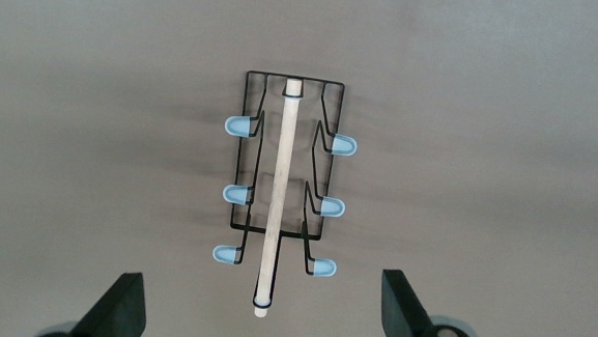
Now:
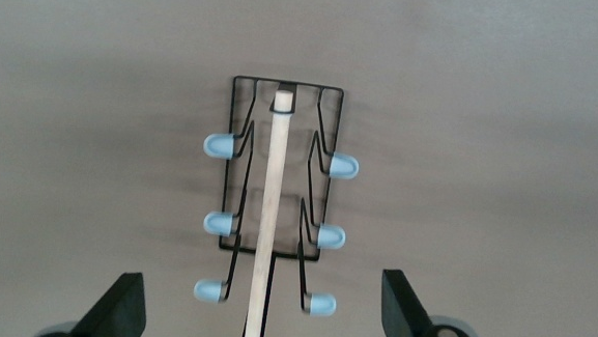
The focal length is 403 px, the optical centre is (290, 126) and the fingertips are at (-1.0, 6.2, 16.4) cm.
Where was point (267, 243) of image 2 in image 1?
[277, 209]
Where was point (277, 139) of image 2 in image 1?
[288, 119]
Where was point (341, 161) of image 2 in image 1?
[342, 140]
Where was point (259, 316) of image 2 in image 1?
[269, 276]
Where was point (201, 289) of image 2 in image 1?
[218, 253]
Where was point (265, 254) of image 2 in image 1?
[276, 219]
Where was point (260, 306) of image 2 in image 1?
[271, 266]
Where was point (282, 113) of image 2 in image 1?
[292, 97]
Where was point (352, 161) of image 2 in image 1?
[351, 141]
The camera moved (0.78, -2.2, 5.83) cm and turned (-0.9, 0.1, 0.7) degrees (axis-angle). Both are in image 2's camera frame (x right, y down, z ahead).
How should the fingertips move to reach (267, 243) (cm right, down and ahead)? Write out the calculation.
Match in image 1: (277, 209)
Lens distortion: small
With the camera's turn undone = (277, 209) rotated by (0.9, -0.1, -0.7) degrees = (277, 203)
Shift in y = 203 − 243 = -40 px
Pixels from centre = 203 − 126 = 77 px
Depth = (focal length × move down − pixels from centre × move ahead) ÷ shift = (403 × (-2.2) − 77 × 5.83) ÷ (-40) = (-886.6 − 448.91) ÷ (-40) = -1335.51 ÷ (-40) = 33.4 cm
Right of the camera = (x − centre x) × depth ÷ focal length = (267 − 290) × 33.4 ÷ 403 = -1.9 cm
Down from the camera = (y − centre y) × depth ÷ focal length = (243 − 126) × 33.4 ÷ 403 = 9.7 cm
From the fingertips = (right, down, depth) − fingertips = (-1.9, 9.7, 33.4) − (-1.0, 6.2, 16.4) = (-0.9, 3.5, 17.0) cm
Would closing now pinch that exact spot? no
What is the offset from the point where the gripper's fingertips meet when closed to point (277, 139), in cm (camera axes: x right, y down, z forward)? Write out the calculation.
Match in image 1: (288, 119)
Lens distortion: small
With the camera's turn undone = (288, 119) rotated by (0.9, -0.1, -0.7) degrees = (287, 113)
Shift in y = 113 − 139 = -26 px
Pixels from centre = 113 − 126 = -13 px
Depth = (focal length × move down − pixels from centre × move ahead) ÷ shift = (403 × (-2.2) − (-13) × 5.83) ÷ (-26) = (-886.6 − (-75.79)) ÷ (-26) = -810.81 ÷ (-26) = 31.2 cm
Right of the camera = (x − centre x) × depth ÷ focal length = (277 − 290) × 31.2 ÷ 403 = -1.0 cm
Down from the camera = (y − centre y) × depth ÷ focal length = (139 − 126) × 31.2 ÷ 403 = 1.0 cm
From the fingertips = (right, down, depth) − fingertips = (-1.0, 1.0, 31.2) − (-1.0, 6.2, 16.4) = (0.0, -5.2, 14.8) cm
Would closing now pinch that exact spot? no
